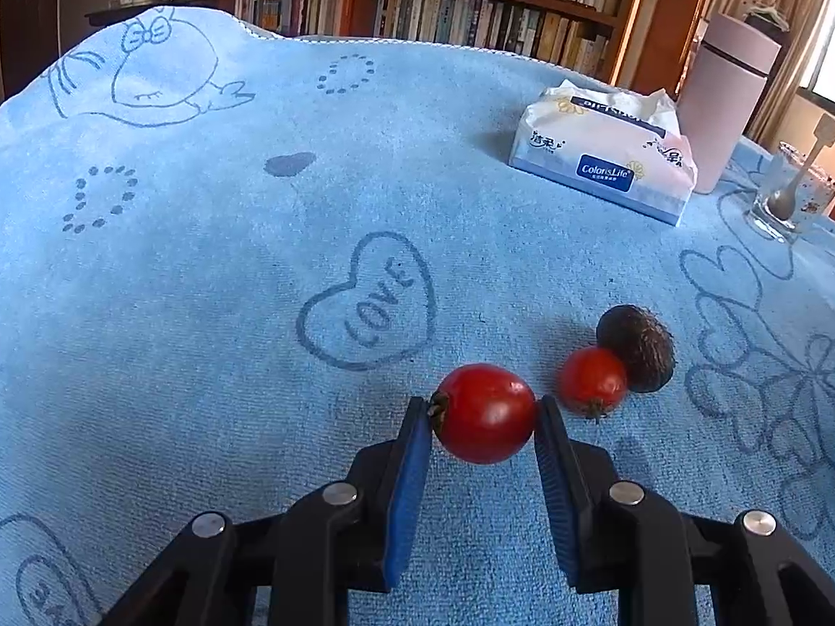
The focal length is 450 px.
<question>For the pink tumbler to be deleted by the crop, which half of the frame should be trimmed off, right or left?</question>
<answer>Right</answer>
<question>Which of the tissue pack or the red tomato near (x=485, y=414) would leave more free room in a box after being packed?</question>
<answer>The red tomato</answer>
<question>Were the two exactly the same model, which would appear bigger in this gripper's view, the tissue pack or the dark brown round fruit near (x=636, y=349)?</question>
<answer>The dark brown round fruit</answer>
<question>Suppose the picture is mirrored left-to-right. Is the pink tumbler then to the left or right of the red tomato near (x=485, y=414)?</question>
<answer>Left</answer>
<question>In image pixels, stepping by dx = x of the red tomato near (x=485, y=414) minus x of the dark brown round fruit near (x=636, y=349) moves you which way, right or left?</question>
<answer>Left</answer>
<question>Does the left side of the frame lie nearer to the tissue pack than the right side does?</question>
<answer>No</answer>
